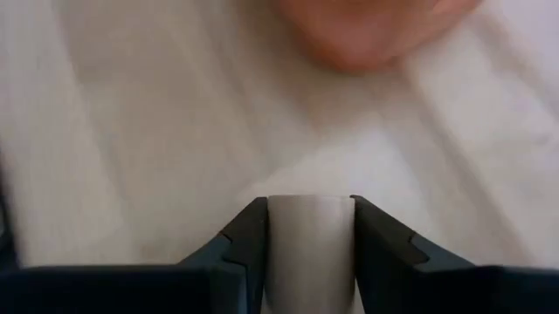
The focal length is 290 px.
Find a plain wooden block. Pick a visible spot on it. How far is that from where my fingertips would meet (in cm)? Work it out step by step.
Where the fingertips would meet: pixel (310, 206), depth ≈ 10.9 cm
Plain wooden block: pixel (309, 240), depth ≈ 8.2 cm
Forward = object depth - fingertip depth = 8.2 - 10.9 = -2.7 cm
Right of the fingertips ≈ -0.3 cm
Down from the fingertips ≈ 0.5 cm
Distance = √(forward² + right² + down²) = √((-2.7)² + (-0.3)² + 0.5²) = 2.8 cm
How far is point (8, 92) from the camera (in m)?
0.131
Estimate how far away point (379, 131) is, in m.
0.118
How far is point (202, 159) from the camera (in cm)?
11.9
